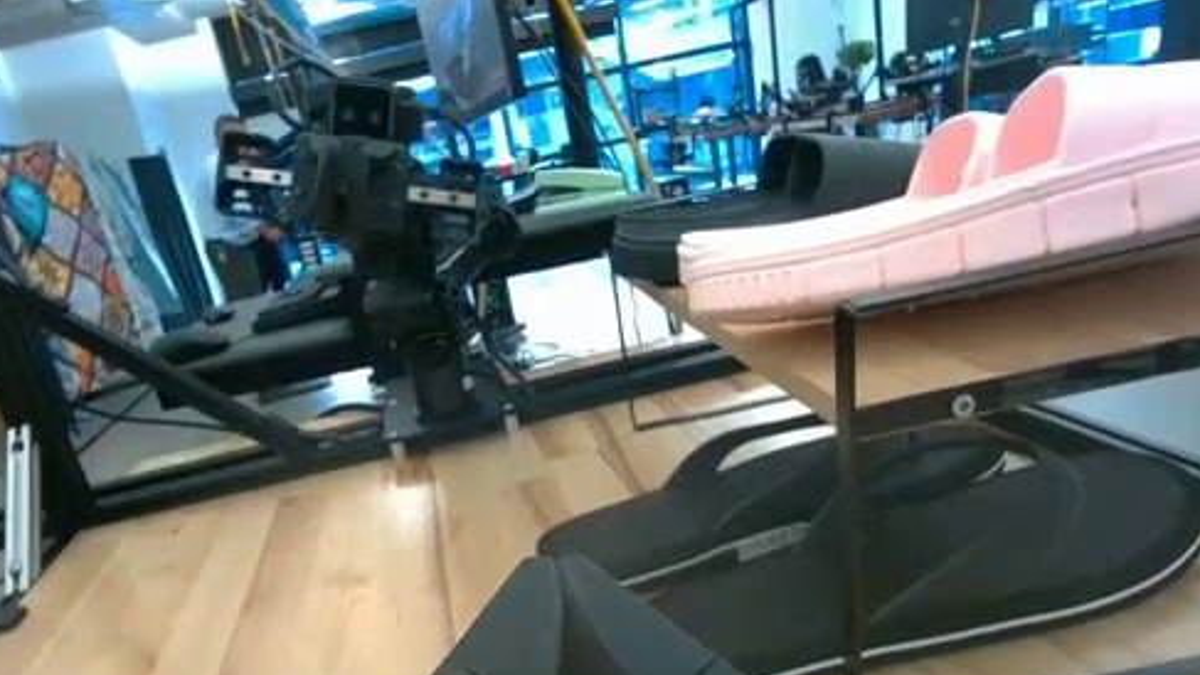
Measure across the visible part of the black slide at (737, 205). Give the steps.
Actual size ~ 17.6 cm
Edges: (612, 254), (897, 143)
Size in pixels = sqrt((897 - 612)**2 + (254 - 143)**2) = 306 px
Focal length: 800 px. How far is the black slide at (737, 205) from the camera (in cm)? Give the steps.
Depth = focal length * actual size / size in pixels = 800 * 17.6 / 306 = 46.0 cm
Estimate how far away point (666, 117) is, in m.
4.05
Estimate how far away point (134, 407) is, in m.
0.85
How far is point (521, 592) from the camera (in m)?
0.09
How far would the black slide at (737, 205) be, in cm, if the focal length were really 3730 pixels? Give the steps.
Depth = focal length * actual size / size in pixels = 3730 * 17.6 / 306 = 214.5 cm
